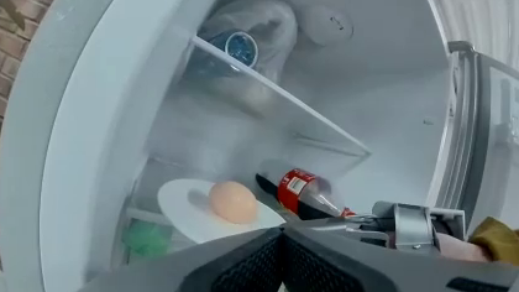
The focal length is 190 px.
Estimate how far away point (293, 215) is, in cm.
40.5
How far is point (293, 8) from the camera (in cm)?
33.2
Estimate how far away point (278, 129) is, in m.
0.581
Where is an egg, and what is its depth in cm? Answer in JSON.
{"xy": [232, 201], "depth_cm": 18.7}
